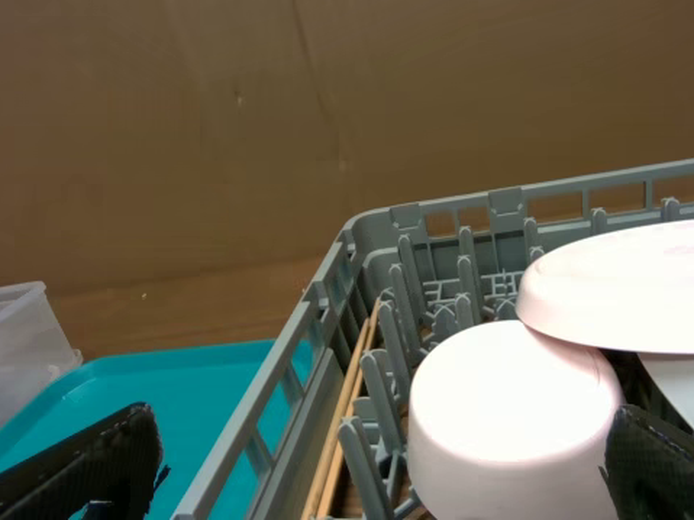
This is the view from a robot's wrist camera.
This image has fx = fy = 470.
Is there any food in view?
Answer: No
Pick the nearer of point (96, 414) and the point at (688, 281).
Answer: The point at (688, 281).
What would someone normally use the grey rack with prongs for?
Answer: It is for holding dishes upright or in place while they are washed or dried.
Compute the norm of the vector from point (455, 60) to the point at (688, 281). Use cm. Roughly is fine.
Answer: 39cm.
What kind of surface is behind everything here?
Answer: A plain brown surface
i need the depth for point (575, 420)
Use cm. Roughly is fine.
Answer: 18cm.
